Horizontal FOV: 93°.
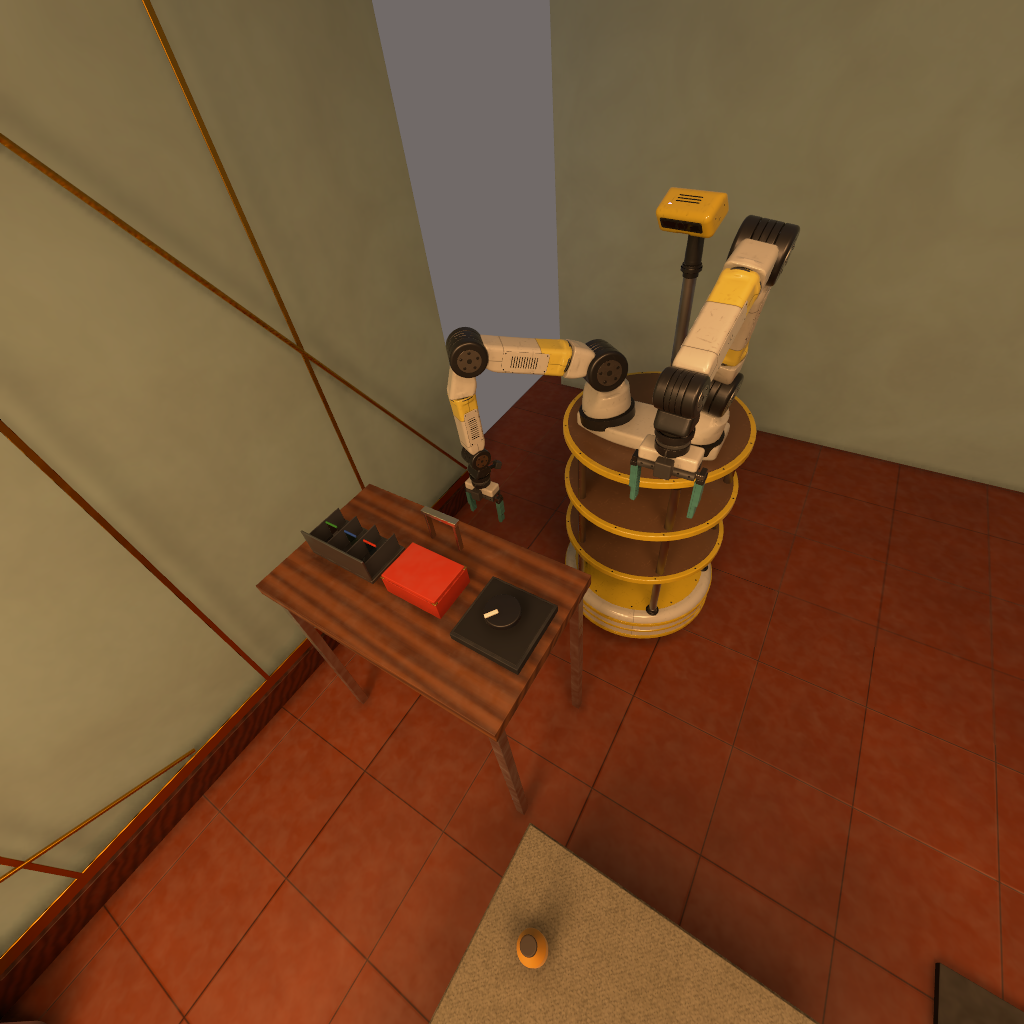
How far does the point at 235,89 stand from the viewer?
1173 millimetres

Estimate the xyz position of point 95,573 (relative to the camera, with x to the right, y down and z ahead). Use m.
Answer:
(-1.088, 0.161, 1.255)

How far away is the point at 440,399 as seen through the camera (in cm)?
223.5

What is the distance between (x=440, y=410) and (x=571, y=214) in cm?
131.3

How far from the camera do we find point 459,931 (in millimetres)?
1395

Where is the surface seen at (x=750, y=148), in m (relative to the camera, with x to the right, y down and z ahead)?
(0.989, -1.508, 1.993)

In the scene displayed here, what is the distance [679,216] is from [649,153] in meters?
1.415

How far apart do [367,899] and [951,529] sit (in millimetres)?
2773

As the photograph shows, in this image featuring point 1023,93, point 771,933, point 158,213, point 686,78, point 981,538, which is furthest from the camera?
point 981,538

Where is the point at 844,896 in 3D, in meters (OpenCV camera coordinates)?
(0.944, 1.091, 1.363)

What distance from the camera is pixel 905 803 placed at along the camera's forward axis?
4.915ft

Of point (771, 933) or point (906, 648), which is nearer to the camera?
point (771, 933)

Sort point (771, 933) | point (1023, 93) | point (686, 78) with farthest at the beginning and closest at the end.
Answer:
1. point (686, 78)
2. point (1023, 93)
3. point (771, 933)

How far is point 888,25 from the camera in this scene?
1.602 metres

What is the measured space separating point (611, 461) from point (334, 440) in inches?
40.63

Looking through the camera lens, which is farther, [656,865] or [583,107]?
[583,107]

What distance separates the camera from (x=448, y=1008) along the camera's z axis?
84.0 centimetres

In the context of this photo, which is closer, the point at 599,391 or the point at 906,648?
the point at 599,391

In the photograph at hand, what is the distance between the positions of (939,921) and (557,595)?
139.0 cm

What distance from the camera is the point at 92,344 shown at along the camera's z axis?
3.606 feet

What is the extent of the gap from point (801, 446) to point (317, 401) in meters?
2.489

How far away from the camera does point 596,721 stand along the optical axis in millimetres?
1761

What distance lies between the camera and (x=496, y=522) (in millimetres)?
2499
